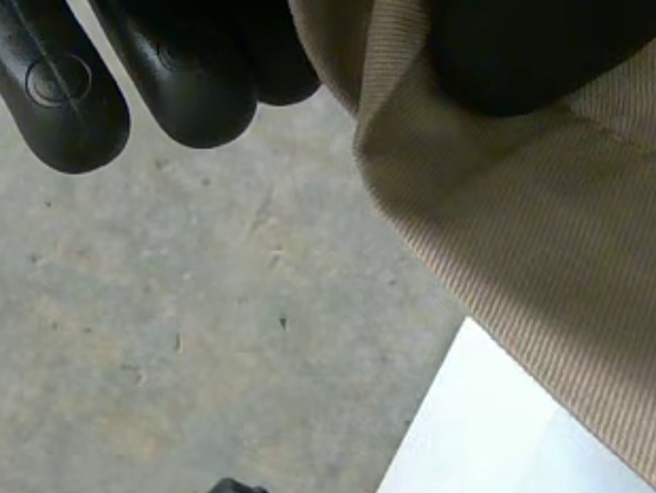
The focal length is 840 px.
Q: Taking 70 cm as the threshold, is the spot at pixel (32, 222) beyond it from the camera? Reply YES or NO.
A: NO.
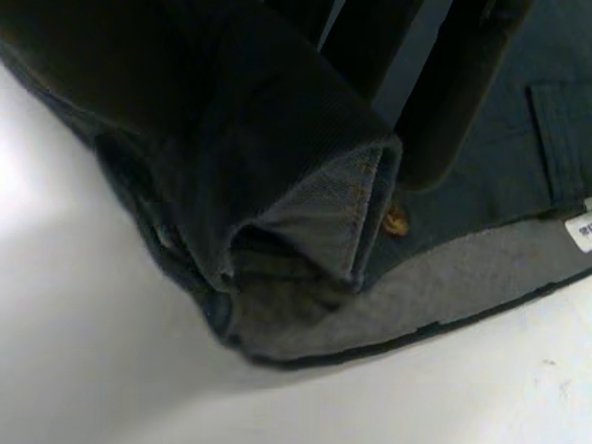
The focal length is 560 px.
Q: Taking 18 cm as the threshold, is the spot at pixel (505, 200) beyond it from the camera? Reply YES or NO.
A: YES.
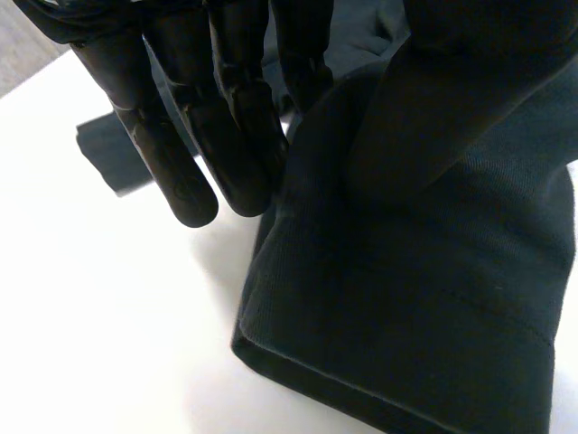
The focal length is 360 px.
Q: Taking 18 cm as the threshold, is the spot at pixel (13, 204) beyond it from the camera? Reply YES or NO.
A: YES.
